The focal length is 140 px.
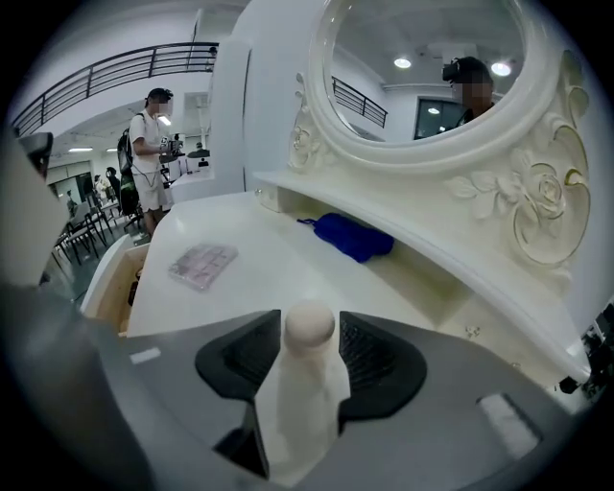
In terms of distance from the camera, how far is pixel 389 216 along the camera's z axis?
0.487 ft

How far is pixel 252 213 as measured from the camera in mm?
367

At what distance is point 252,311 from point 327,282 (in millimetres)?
97

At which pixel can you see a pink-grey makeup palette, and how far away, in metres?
(202, 264), 0.187 metres

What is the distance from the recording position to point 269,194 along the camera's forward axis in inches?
14.44

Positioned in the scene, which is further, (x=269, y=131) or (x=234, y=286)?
(x=269, y=131)

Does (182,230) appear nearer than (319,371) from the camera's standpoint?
No

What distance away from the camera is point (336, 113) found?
0.276 metres

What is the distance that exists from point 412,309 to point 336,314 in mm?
97

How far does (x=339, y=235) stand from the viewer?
25.4 cm

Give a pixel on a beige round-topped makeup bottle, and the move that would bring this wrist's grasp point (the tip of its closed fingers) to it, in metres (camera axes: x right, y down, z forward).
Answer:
(309, 335), offset (0.007, 0.009, -0.022)

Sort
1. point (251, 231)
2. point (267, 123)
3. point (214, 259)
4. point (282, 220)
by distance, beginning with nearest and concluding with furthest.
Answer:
1. point (214, 259)
2. point (251, 231)
3. point (282, 220)
4. point (267, 123)

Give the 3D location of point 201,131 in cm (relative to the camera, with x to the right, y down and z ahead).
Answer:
(-273.3, -276.0, 260.8)

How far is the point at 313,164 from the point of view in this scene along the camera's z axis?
1.211 feet

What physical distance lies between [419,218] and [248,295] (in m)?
0.264

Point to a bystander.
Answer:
(149,145)

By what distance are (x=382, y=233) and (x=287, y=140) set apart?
1.563ft

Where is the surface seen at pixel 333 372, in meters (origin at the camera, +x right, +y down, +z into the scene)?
(0.020, 0.112, 0.096)

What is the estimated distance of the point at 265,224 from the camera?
31.1 cm

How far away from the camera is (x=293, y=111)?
1.272 feet
